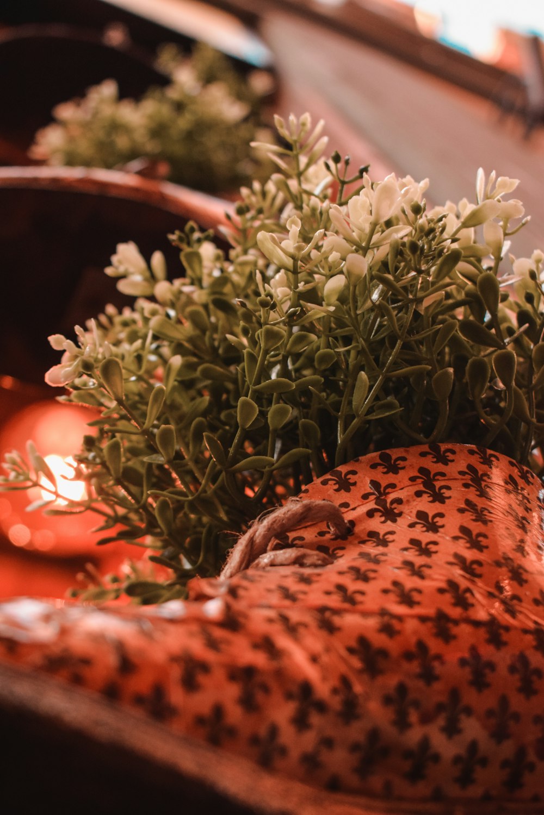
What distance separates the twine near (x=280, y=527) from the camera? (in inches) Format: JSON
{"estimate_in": 12}
